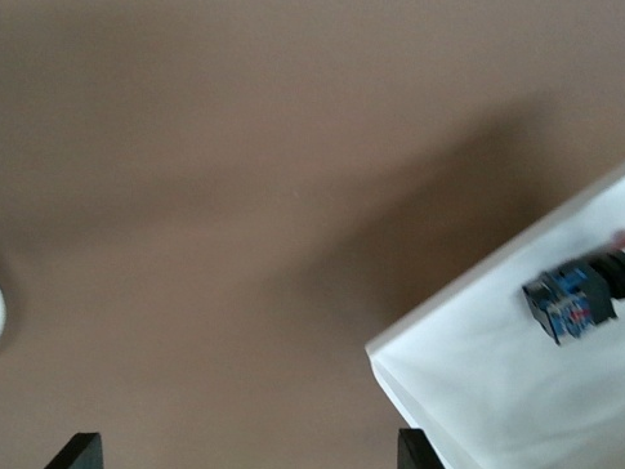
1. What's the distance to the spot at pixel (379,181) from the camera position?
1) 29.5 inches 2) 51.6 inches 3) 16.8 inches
3
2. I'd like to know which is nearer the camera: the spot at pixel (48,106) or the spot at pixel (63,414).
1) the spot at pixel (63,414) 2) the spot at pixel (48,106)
2
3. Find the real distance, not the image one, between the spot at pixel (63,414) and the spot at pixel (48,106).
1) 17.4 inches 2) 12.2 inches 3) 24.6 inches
2
